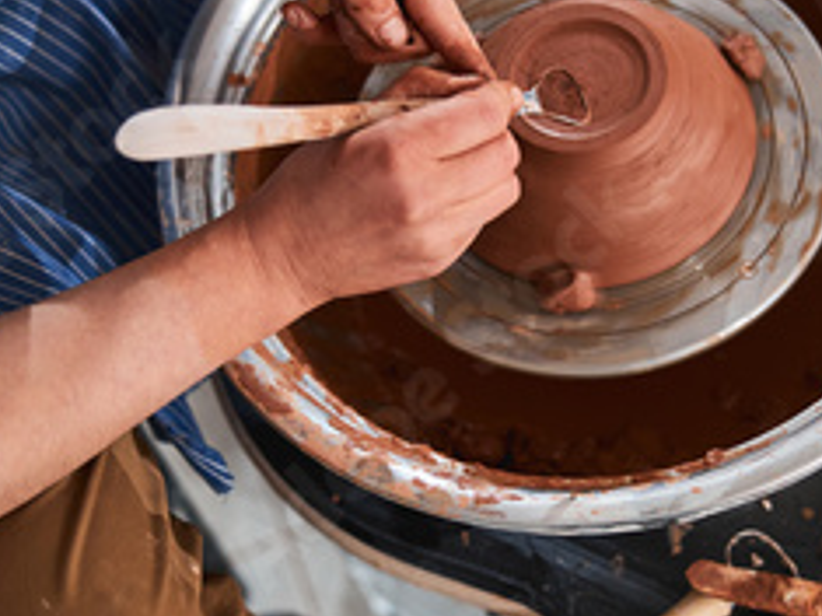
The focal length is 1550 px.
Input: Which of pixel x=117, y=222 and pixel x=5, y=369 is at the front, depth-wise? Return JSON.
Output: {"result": "pixel x=5, y=369"}
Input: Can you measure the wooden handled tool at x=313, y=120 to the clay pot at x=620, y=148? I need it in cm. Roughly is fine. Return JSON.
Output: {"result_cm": 16}
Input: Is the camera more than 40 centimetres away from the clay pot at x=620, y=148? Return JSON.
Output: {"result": true}
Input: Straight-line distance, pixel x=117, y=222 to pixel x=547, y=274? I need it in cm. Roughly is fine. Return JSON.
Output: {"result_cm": 26}
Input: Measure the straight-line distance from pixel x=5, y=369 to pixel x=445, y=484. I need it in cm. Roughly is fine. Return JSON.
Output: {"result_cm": 21}
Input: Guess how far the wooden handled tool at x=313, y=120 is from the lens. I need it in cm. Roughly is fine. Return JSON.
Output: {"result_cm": 69}
